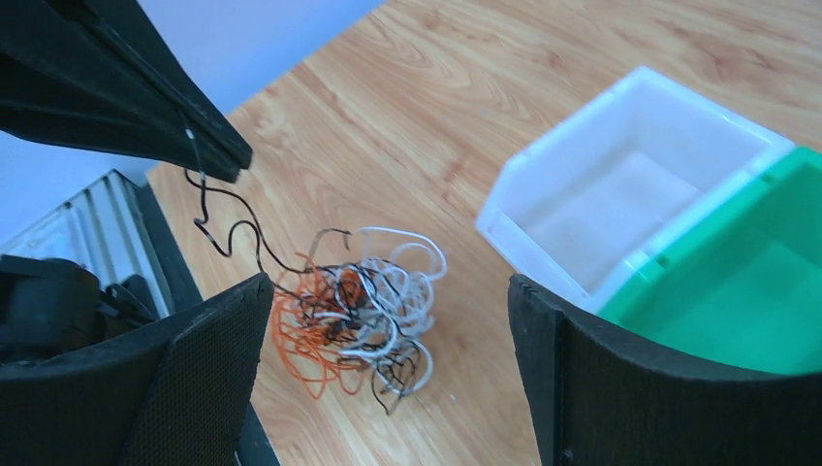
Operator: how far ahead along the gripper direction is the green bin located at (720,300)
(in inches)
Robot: 3.0
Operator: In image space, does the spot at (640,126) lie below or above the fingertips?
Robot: above
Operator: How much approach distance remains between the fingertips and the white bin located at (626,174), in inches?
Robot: 7.9
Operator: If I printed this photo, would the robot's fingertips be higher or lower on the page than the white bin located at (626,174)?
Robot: lower
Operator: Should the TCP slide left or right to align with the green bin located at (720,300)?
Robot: right
